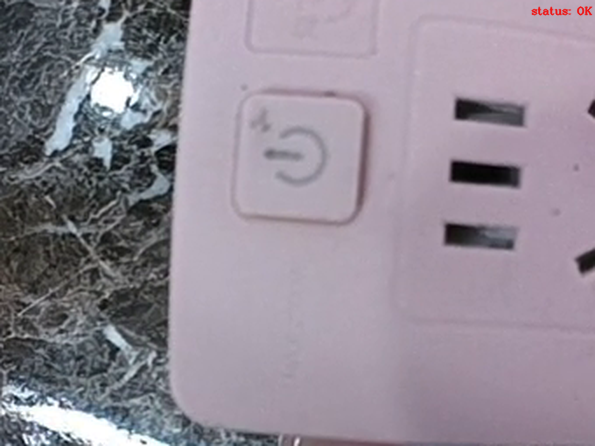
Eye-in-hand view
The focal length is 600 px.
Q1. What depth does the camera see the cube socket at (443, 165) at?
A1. About 58 mm.

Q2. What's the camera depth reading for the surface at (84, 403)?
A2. It's about 153 mm away.

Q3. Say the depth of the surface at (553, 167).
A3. 57 mm, roughly.

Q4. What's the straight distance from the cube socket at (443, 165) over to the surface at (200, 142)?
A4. My estimate is 24 mm.

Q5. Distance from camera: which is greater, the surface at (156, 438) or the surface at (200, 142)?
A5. Probably the surface at (156, 438).

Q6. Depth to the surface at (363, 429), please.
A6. About 61 mm.

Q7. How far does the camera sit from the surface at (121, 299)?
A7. About 151 mm.

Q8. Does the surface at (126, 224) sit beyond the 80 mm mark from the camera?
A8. Yes.

